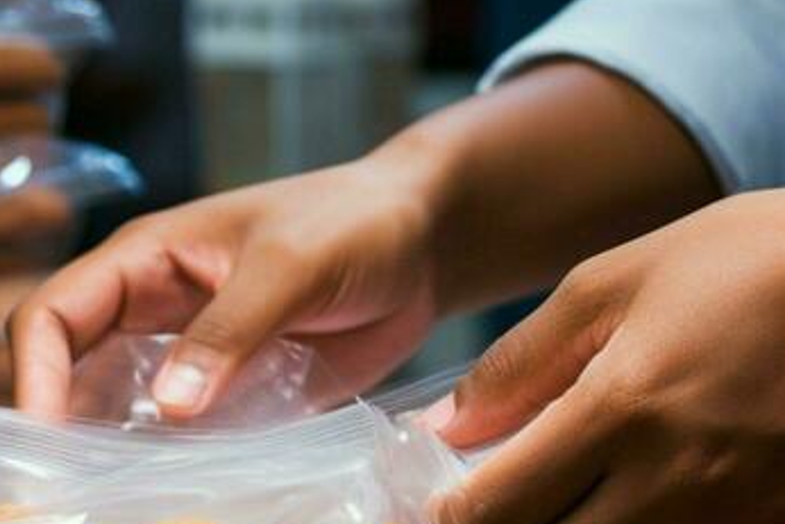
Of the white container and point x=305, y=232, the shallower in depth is point x=305, y=232.
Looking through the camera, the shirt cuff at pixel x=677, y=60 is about 4.3 ft away.
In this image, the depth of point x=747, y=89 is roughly 4.4 ft.
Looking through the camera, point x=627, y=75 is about 4.3 ft away.
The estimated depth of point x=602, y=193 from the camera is 4.4 ft.
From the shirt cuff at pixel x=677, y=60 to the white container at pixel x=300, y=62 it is 3.6 ft.
